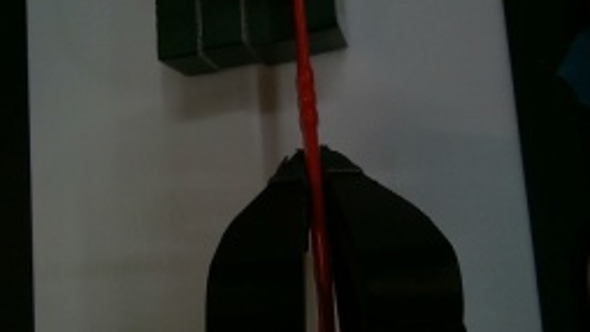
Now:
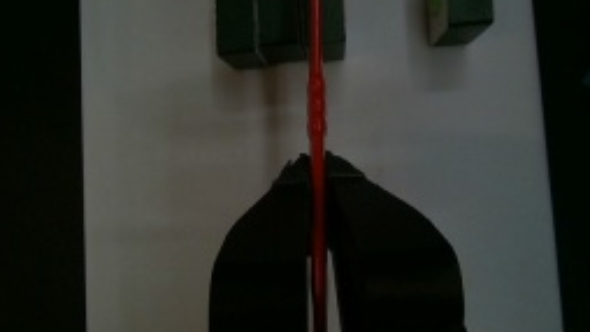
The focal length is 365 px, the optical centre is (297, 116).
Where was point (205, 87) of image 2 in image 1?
[156, 97]
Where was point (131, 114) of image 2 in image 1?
[77, 131]
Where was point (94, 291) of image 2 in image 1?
[39, 326]
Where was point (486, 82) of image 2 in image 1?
[454, 77]
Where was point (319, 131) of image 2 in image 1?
moved
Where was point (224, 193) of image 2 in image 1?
[177, 211]
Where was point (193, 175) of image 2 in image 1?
[145, 193]
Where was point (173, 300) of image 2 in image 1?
[124, 331]
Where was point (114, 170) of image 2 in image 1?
[61, 192]
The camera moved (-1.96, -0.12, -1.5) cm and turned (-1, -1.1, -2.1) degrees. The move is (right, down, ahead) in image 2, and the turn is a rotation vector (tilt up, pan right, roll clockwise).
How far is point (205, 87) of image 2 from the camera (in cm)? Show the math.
Same point in image 1: (156, 97)
Lens distortion: small, but non-square pixels can throw off triangulation
Estimated depth: about 22.1 cm
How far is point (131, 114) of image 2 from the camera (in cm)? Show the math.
Same point in image 1: (77, 131)
Lens distortion: small
Corrected for the turn = (77, 131) rotated by (1, 1.1, 2.1) degrees = (86, 117)
Parallax in x = 86 - 131 = -45 px
Pixels from centre = 86 - 297 = -211 px
Depth = (focal length * move right - pixels from centre * move ahead) / parallax = (365 * (-1.96) - (-211) * (-1.5)) / (-45) = (-715.4 - 316.5) / (-45) = -1031.9 / (-45) = 22.9 cm
